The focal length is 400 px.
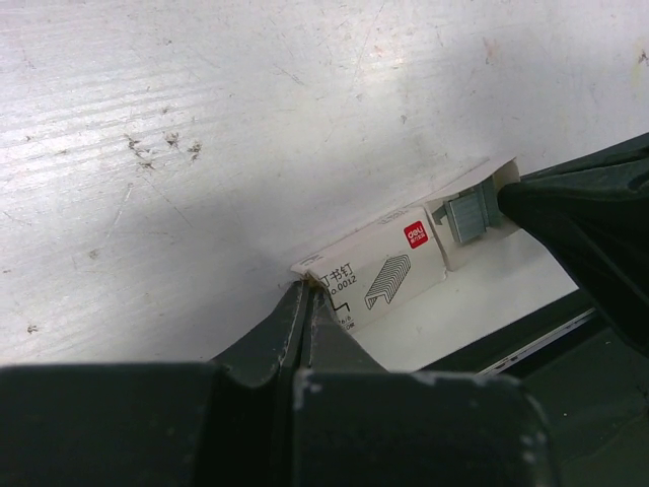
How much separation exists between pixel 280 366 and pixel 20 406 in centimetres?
4.7

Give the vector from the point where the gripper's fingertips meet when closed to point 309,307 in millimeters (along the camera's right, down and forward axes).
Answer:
(1, 0, -34)

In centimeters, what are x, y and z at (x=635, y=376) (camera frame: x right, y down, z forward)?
(18.7, 7.7, 23.5)

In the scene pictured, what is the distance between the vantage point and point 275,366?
7.5cm

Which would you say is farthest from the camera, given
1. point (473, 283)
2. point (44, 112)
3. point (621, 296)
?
point (473, 283)

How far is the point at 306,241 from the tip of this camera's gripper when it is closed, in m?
0.019

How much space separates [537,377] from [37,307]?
0.225 metres

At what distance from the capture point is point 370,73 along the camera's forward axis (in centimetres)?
15.1

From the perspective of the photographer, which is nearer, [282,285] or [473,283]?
[282,285]

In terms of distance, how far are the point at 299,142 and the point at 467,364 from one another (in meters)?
0.132

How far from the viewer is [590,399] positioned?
224 millimetres

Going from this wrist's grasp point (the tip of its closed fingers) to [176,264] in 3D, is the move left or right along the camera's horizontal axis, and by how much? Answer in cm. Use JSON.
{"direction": "left", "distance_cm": 4.4}

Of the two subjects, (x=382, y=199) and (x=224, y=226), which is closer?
(x=224, y=226)

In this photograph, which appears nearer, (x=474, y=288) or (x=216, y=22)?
(x=216, y=22)

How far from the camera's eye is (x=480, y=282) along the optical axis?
0.604ft

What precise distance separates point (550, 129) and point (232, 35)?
0.149 m

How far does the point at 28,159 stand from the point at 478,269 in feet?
0.574

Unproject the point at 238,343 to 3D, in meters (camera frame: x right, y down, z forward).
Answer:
(-0.019, 0.022, 0.090)

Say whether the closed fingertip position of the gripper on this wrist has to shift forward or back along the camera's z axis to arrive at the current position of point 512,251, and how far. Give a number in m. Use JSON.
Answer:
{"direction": "forward", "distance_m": 0.039}

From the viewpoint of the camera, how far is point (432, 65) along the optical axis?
0.160 metres

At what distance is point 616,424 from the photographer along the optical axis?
0.233m

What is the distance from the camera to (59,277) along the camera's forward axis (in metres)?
0.123

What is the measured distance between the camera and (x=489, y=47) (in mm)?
169

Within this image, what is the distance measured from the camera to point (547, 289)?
20.1 cm

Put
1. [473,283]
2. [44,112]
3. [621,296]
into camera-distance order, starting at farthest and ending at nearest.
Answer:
[473,283] > [621,296] > [44,112]

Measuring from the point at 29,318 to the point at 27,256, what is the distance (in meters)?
0.019

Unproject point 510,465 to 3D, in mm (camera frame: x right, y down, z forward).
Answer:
(14, 16, 29)
